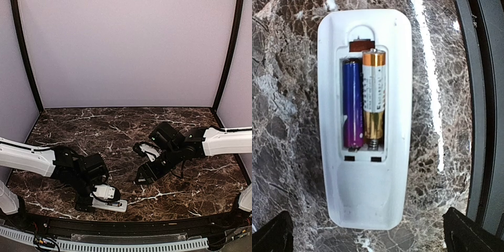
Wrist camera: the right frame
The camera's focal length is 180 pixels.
Not the length, the width: how wide is the white remote control seen at <364, 184>? Reply in plain English. The white remote control seen at <364, 184> has a width of 4.7 cm.
how far away is the white remote control seen at <364, 184> from the camera in this shot
Reply in plain English. From the lens, the white remote control seen at <364, 184> is about 9.3 cm away.
